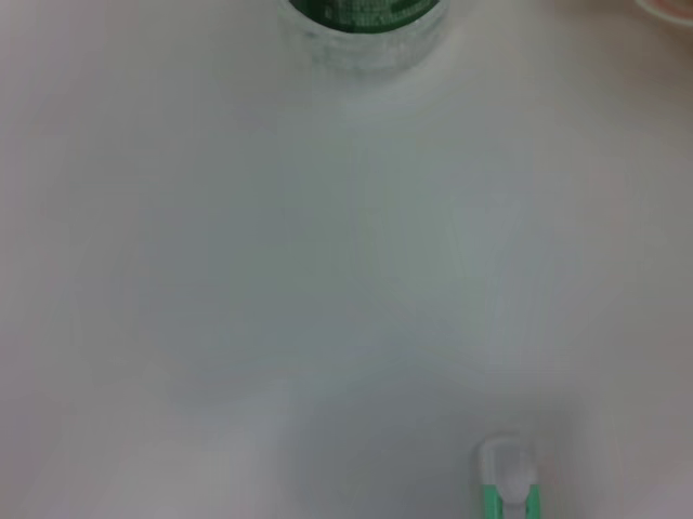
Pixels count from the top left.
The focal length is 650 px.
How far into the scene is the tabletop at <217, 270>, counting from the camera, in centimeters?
Close to 21.1 cm.
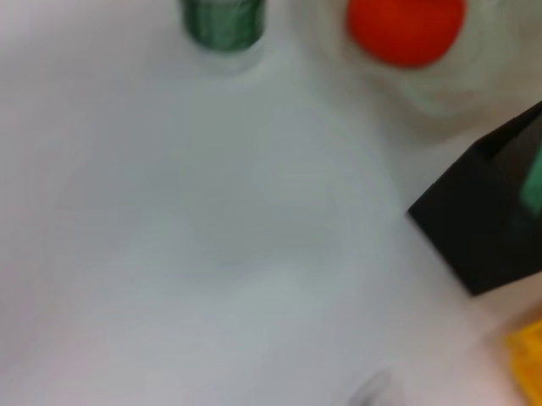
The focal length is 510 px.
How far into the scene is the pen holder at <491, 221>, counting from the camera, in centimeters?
Close to 27.3 cm.
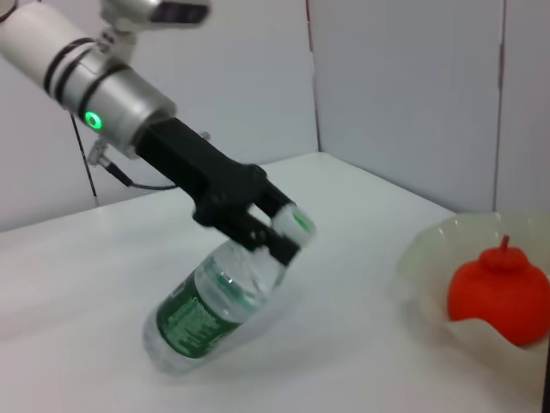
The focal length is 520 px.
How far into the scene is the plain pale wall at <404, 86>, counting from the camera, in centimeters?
Close to 71.2 cm.
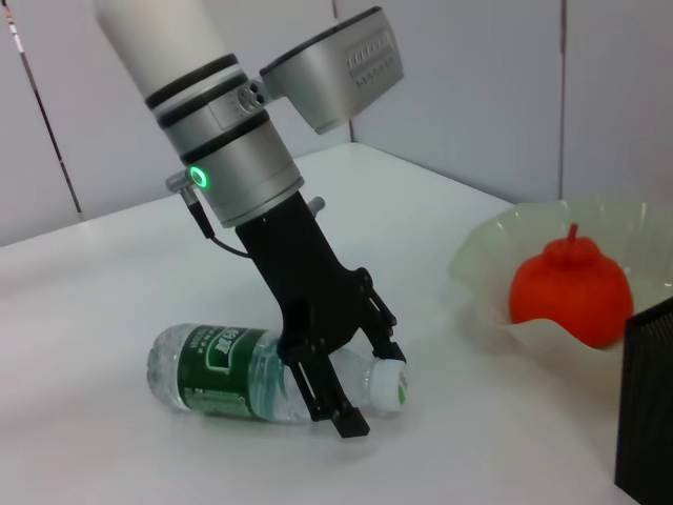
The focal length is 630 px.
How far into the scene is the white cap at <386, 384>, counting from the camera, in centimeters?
Close to 40.5 cm.
